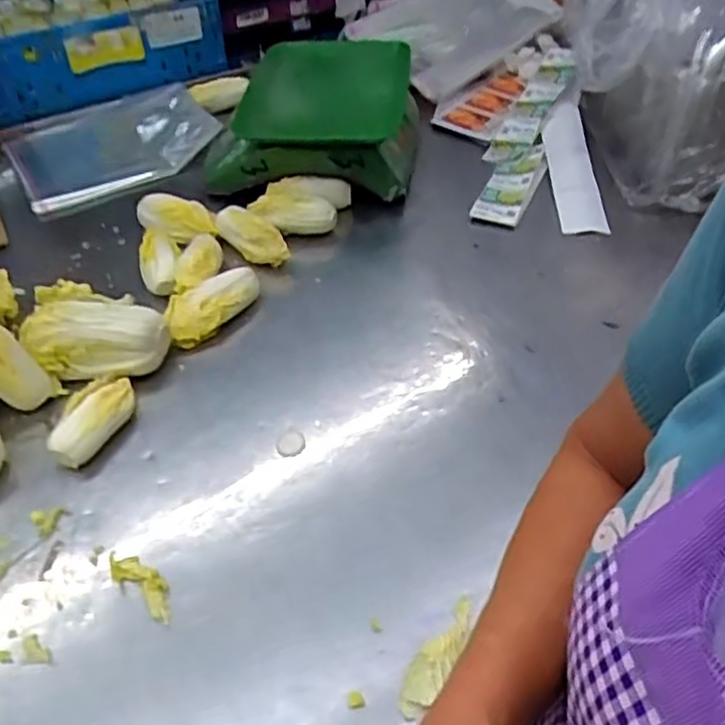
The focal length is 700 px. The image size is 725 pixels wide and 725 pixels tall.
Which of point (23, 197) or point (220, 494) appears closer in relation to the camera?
point (220, 494)

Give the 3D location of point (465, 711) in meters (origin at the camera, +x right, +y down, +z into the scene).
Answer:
(0.047, 0.160, 0.323)

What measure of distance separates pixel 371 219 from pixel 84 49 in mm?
605

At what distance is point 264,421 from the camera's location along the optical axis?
0.71 meters

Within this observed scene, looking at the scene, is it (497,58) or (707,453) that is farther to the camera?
(497,58)

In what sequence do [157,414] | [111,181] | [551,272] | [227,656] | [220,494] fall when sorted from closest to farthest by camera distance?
[227,656], [220,494], [157,414], [551,272], [111,181]

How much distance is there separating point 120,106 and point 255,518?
0.82 m

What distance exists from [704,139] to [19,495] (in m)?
0.86

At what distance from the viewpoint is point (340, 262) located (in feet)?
2.93

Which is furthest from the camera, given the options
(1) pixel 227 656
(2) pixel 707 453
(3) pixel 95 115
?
(3) pixel 95 115

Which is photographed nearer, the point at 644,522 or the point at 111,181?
the point at 644,522

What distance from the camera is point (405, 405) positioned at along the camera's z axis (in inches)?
28.18

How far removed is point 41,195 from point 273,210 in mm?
396

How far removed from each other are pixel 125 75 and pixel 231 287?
0.56 metres

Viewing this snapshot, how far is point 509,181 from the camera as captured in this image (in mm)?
943

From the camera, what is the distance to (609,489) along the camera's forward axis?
0.39m

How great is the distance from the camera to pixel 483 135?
3.330 feet

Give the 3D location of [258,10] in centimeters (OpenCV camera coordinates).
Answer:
(-15.8, -53.3, 106.5)

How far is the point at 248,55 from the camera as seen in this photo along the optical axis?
3.996 ft

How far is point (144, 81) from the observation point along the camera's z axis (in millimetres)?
1117

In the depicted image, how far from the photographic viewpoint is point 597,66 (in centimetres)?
87.8

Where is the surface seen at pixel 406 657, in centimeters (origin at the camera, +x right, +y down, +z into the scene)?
(3.4, 22.9, 54.6)

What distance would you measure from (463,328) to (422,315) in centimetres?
4.9
